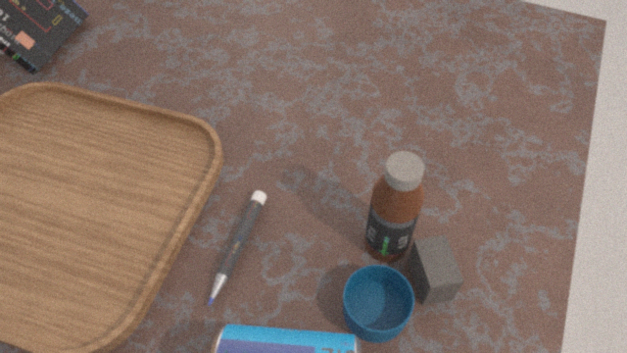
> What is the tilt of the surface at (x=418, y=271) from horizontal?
90°.
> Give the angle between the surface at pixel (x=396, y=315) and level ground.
0°.
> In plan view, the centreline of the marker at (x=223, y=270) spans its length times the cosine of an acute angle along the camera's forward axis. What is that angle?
18°.
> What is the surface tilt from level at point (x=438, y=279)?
1°.
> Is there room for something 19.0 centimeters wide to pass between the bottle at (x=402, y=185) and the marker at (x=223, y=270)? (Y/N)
N.
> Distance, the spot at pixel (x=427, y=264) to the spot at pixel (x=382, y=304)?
5.8 centimeters.
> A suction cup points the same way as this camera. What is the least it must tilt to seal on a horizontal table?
36°.
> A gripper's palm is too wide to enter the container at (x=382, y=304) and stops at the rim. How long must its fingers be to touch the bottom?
3.1 centimeters.
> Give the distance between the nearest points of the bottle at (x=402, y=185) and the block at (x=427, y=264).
0.5 centimeters.
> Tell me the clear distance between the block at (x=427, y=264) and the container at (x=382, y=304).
1.4 centimeters.
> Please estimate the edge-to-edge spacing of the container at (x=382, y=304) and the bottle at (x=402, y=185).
2.0 centimeters.
